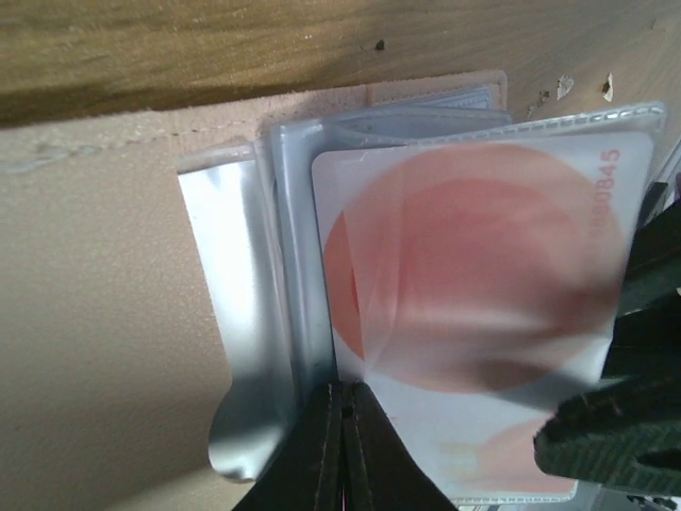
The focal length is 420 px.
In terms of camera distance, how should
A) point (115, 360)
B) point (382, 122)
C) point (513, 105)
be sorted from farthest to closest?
point (513, 105)
point (382, 122)
point (115, 360)

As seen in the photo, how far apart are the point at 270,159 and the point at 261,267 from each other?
19 millimetres

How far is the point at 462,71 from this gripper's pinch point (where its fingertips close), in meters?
0.091

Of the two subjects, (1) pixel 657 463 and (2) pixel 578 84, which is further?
(2) pixel 578 84

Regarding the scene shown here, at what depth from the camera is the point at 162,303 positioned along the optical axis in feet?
0.208

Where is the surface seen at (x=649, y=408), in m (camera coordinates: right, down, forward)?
(0.050, 0.024, 0.067)

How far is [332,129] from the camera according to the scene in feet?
0.243

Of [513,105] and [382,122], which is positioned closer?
[382,122]

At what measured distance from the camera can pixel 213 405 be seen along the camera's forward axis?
0.242 ft

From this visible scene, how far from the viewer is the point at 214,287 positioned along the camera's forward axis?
68mm

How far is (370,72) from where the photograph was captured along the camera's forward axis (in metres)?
0.085

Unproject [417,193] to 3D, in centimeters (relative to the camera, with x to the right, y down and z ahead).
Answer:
(1.4, -1.2, 7.4)

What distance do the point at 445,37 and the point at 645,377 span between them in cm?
8.4

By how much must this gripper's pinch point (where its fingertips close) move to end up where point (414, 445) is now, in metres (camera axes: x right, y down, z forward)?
(0.017, 0.011, 0.005)

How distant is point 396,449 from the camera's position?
63 millimetres

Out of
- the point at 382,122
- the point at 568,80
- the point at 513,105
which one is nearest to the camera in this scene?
the point at 382,122

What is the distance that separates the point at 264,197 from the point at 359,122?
24 mm

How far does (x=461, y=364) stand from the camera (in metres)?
0.088

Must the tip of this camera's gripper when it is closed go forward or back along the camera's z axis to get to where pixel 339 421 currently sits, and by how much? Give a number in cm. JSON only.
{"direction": "back", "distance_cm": 2.1}

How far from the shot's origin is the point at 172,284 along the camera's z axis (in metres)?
0.064

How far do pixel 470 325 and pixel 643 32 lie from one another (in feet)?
0.815

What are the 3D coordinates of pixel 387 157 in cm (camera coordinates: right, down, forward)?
(0.8, -1.8, 7.1)

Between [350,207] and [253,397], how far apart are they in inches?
1.58

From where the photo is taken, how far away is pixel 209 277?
0.067m

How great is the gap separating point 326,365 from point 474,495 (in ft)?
0.184

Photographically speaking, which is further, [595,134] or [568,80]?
[568,80]

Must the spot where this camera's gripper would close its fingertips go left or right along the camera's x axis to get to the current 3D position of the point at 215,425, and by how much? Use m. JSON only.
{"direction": "left", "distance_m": 0.023}
